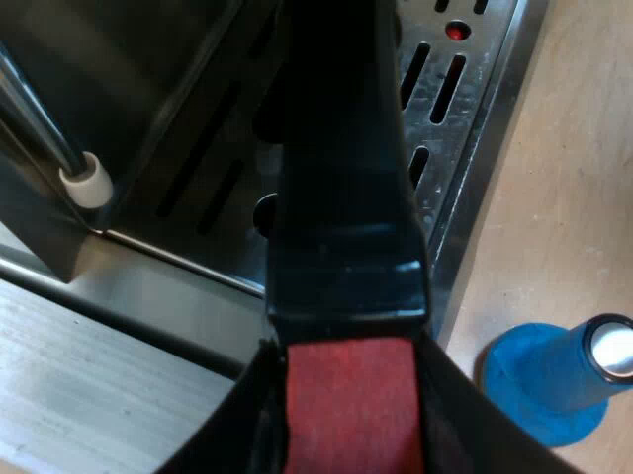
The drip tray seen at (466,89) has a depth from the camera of 9.7 inches.
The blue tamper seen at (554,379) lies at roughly 8.4 inches from the camera.
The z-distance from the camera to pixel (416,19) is 10.2 inches.
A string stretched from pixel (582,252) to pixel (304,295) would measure 9.0 inches.
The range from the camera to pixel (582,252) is 11.2 inches.
